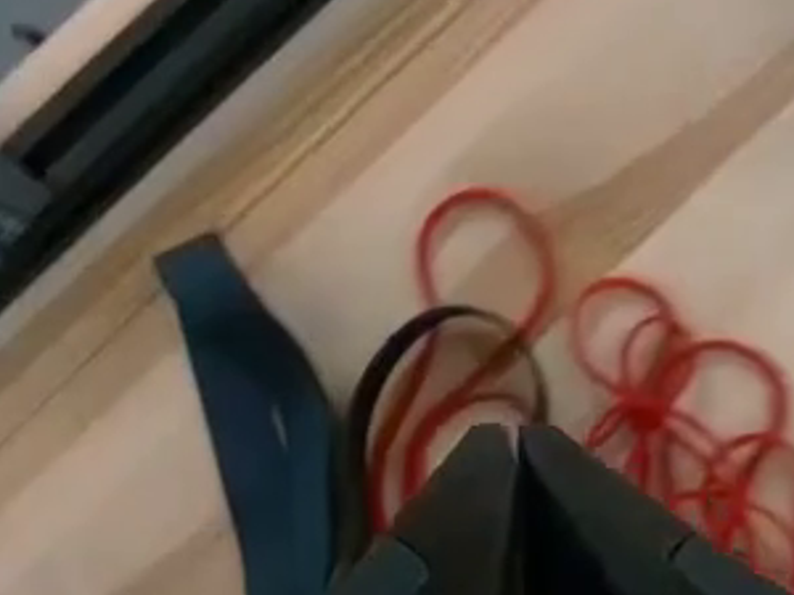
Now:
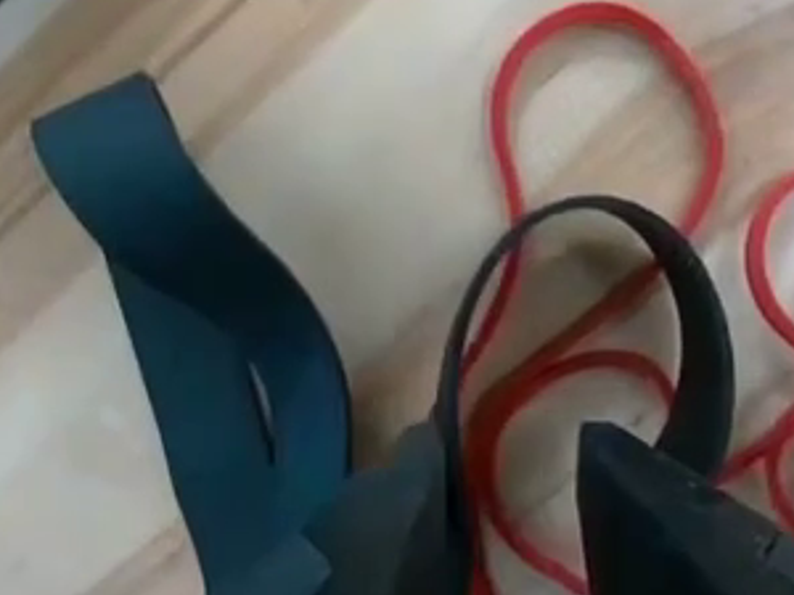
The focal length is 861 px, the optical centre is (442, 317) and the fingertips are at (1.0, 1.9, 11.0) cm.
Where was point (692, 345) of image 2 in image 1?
[538, 387]
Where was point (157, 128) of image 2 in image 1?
[225, 265]
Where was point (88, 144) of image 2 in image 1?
[185, 272]
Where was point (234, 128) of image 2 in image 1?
[266, 264]
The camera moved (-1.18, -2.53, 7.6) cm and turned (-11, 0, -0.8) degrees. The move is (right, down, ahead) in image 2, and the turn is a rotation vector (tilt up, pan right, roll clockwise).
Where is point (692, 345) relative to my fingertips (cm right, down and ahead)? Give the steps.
Same point in image 1: (538, 387)
Lens distortion: small
With the camera's turn undone = (538, 387) rotated by (11, 0, 0.8) degrees = (538, 223)
Parallax in x = 538 - 692 = -154 px
Pixels from centre = 538 - 442 = 96 px
Depth = (focal length · move right - pixels from centre · move ahead) / parallax = (861 · (-1.18) - 96 · 7.6) / (-154) = (-1015.98 - 729.6) / (-154) = -1745.58 / (-154) = 11.3 cm
Right of the camera = (x - centre x) · depth / focal length = (692 - 442) · 11.3 / 861 = 3.3 cm
Down from the camera = (y - centre y) · depth / focal length = (345 - 317) · 11.3 / 861 = 0.4 cm
Offset = (right, down, depth) - fingertips = (3.3, 0.4, 11.3) - (1.0, 1.9, 11.0) = (2.3, -1.5, 0.3) cm
Would the fingertips close on that exact spot? maybe
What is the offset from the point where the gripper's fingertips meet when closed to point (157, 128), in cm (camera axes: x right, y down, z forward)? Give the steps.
Same point in image 1: (225, 265)
Lens distortion: small
With the camera's turn undone = (225, 265) rotated by (11, 0, 0.8) degrees = (220, 92)
Parallax in x = 220 - 157 = 63 px
Pixels from centre = 220 - 442 = -222 px
Depth = (focal length · move right - pixels from centre · move ahead) / parallax = (861 · (-1.18) - (-222) · 7.6) / 63 = (-1015.98 - (-1687.2)) / 63 = 671.22 / 63 = 10.7 cm
Right of the camera = (x - centre x) · depth / focal length = (157 - 442) · 10.7 / 861 = -3.5 cm
Down from the camera = (y - centre y) · depth / focal length = (128 - 317) · 10.7 / 861 = -2.3 cm
Offset = (right, down, depth) - fingertips = (-3.5, -2.3, 10.7) - (1.0, 1.9, 11.0) = (-4.5, -4.2, -0.3) cm
Would the fingertips close on that exact spot? no
